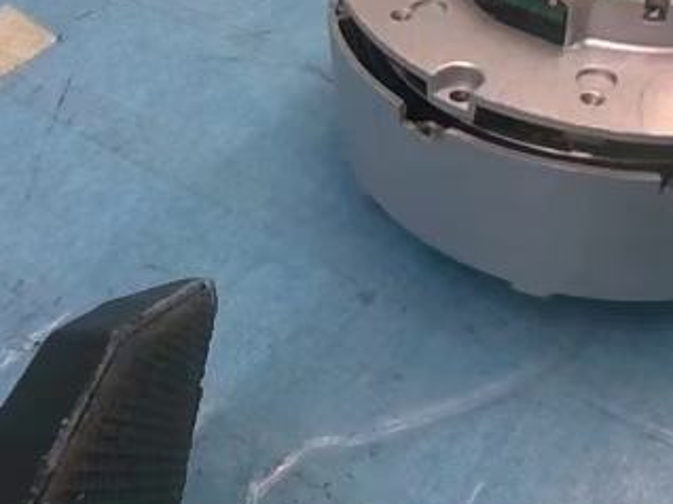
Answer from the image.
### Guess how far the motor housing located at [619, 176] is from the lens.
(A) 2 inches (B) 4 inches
(B) 4 inches

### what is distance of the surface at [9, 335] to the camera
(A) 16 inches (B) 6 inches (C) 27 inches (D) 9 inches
(B) 6 inches

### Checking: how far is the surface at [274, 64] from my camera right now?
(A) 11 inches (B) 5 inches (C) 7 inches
(C) 7 inches

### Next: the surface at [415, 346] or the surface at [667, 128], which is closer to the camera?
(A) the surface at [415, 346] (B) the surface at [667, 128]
(B) the surface at [667, 128]

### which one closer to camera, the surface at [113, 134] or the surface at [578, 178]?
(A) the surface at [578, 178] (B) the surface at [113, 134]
(A) the surface at [578, 178]

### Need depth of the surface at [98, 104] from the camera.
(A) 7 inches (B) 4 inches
(A) 7 inches

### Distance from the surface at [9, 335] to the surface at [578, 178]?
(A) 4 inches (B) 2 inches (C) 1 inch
(A) 4 inches

